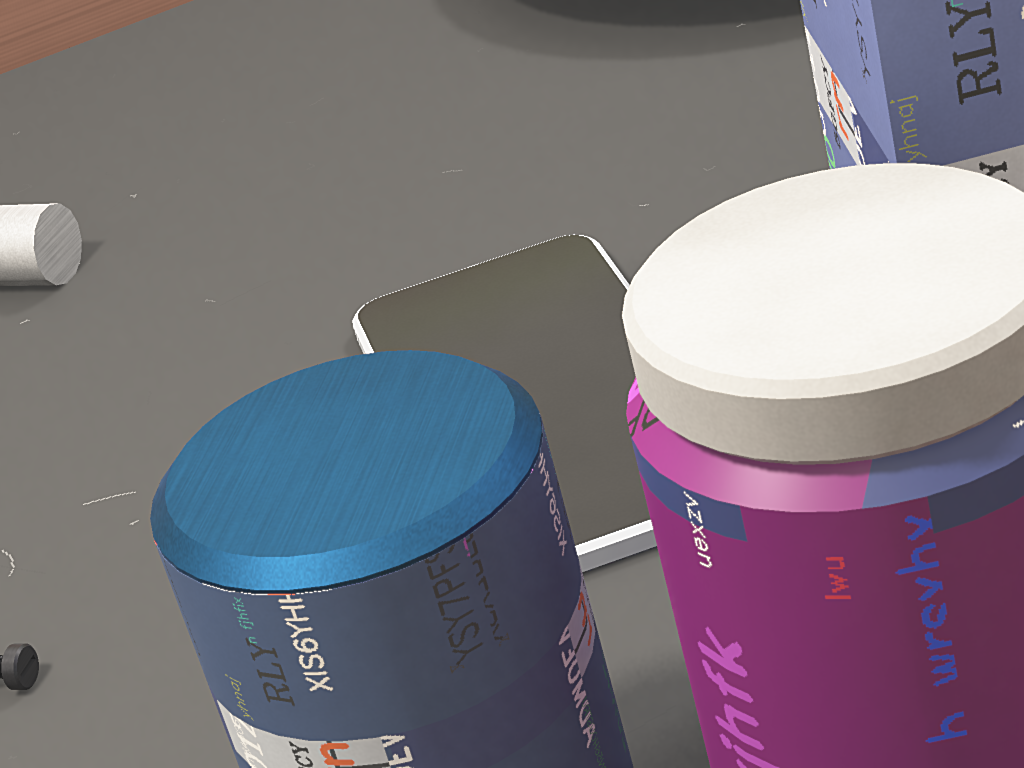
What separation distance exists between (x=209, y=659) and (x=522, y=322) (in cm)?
25.4

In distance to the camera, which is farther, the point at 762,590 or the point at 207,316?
the point at 207,316

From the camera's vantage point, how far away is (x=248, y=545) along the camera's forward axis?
16.03 inches

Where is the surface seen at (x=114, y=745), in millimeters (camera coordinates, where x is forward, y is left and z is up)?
(553, 94, -85)

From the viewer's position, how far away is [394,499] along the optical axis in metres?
0.41

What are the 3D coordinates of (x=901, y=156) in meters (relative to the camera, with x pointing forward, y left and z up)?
(0.407, -0.068, 0.039)

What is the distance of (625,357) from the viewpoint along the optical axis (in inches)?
24.96

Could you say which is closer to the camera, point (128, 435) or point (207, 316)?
point (128, 435)

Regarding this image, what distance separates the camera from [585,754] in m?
0.44

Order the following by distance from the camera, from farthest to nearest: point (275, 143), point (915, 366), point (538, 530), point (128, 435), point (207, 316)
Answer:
point (275, 143), point (207, 316), point (128, 435), point (538, 530), point (915, 366)

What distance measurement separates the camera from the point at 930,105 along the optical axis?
403 millimetres

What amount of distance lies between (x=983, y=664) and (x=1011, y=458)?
0.04 metres

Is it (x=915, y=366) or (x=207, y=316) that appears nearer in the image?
(x=915, y=366)

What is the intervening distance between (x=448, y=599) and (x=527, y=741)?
0.04 metres

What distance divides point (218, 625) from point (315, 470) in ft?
0.11

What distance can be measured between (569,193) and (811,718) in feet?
1.29

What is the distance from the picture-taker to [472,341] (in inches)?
26.01

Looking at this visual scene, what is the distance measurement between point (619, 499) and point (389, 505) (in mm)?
176

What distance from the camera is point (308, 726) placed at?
1.369ft

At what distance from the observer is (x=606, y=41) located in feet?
2.76

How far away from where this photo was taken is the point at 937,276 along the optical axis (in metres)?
0.35

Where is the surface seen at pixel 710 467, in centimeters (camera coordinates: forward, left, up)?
(35.4, -3.0, -1.3)

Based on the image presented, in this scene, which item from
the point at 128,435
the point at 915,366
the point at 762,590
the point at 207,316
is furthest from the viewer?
the point at 207,316
